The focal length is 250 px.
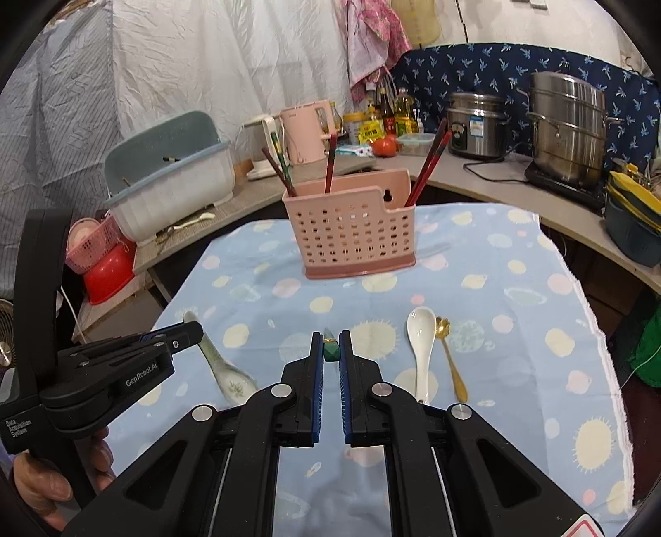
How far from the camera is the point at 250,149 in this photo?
0.911 m

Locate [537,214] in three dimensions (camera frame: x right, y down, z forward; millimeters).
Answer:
(465, -145, 432)

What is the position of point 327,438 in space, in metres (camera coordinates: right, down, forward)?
(-0.005, 0.164, 0.226)

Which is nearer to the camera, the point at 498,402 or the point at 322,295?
the point at 498,402

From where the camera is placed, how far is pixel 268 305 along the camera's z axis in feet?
1.321

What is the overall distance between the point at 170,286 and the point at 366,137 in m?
0.932

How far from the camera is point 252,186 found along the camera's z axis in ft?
2.600

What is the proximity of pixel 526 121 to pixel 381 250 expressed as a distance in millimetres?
1027

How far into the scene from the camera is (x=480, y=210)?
1.575ft

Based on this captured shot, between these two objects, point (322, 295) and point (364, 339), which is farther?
point (322, 295)

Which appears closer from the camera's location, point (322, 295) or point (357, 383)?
point (357, 383)

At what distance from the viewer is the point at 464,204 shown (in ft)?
1.679

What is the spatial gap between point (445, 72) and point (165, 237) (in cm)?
135.0

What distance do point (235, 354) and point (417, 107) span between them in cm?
140.5

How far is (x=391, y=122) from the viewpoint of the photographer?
1.007 m

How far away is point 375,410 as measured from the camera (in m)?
0.070

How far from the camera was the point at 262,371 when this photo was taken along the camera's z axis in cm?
30.6

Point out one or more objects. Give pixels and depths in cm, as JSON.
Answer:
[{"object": "white spoon", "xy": [422, 343], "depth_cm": 29.0}, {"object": "pink perforated holder", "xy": [351, 236], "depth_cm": 37.4}, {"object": "gold spoon", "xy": [450, 359], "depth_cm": 26.6}, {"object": "grey tub", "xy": [174, 186], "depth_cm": 56.5}, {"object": "pink kettle", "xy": [308, 132], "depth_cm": 82.7}, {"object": "green chopstick", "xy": [331, 352], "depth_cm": 12.0}]
